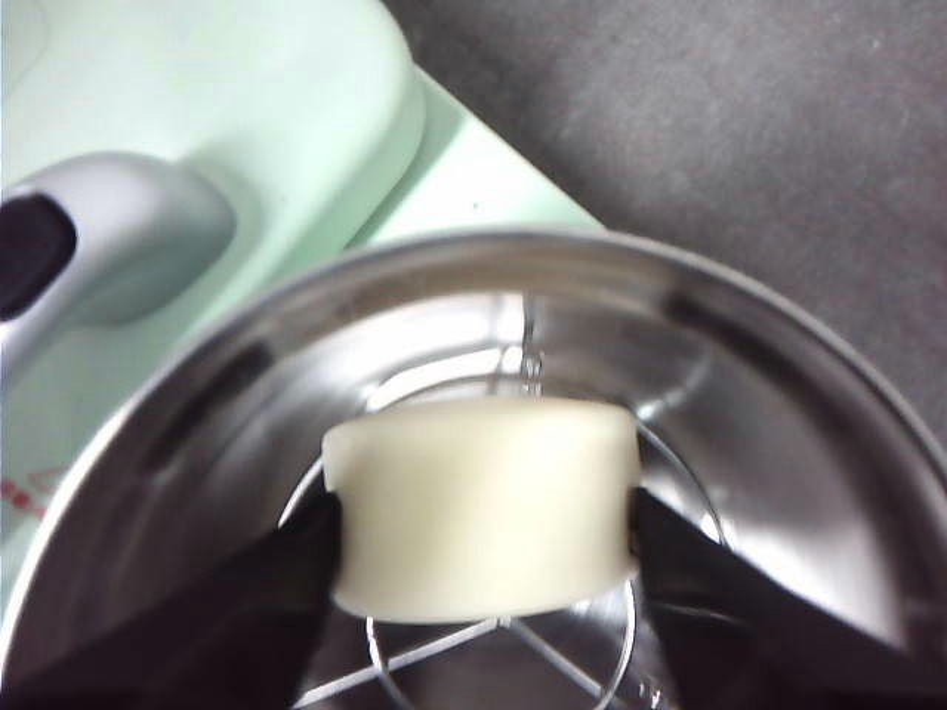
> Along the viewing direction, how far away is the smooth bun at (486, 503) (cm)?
10.0 cm
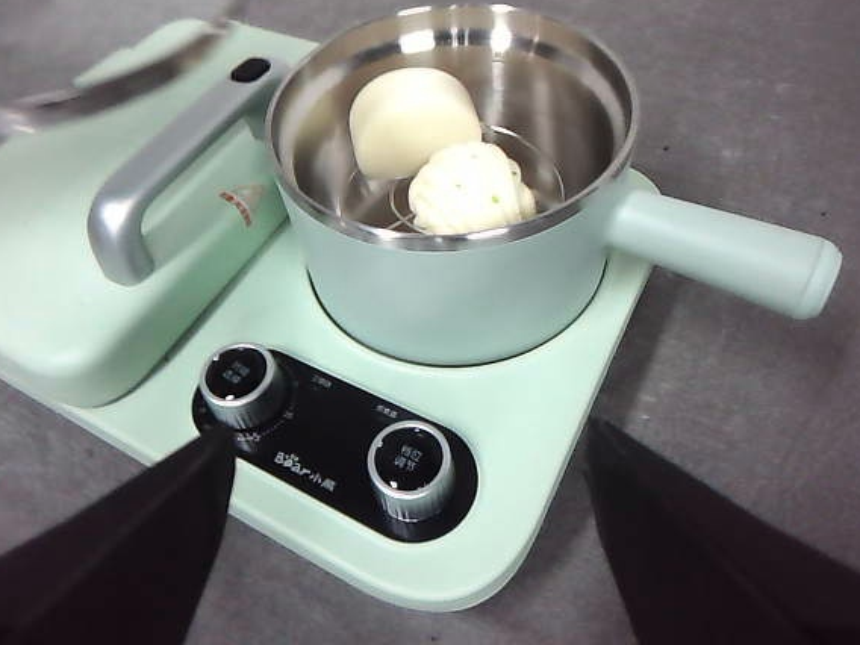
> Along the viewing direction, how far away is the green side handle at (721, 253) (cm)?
25.9 cm
